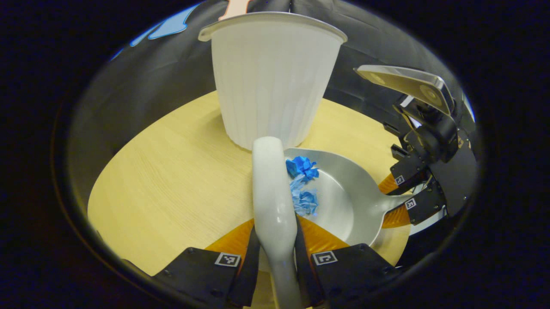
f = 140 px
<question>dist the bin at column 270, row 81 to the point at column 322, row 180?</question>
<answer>19.6 cm</answer>
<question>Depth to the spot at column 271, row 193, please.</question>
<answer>11.9 cm</answer>
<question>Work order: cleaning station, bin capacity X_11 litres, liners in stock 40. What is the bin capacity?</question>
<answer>The bin capacity is X_11 litres.</answer>
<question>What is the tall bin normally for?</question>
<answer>It is normally used for holding rubbish.</answer>
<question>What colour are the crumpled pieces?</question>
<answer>Bright blue</answer>
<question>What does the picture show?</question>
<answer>A gripper holds a white handle over a round wooden table with a white bin and a grey pan containing crumpled blue pieces, while another gripper holds the pan.</answer>
